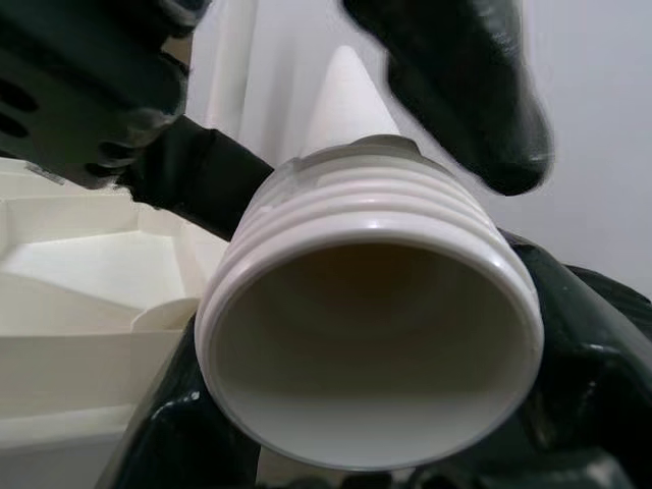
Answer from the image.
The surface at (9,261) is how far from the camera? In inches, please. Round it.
It's 11 in away.
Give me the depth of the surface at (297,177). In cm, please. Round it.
Around 6 cm.
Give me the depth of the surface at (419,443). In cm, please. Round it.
About 6 cm from the camera.
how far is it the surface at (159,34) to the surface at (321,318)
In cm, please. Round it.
Best guess: 6 cm.
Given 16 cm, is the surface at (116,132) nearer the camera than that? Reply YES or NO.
YES.
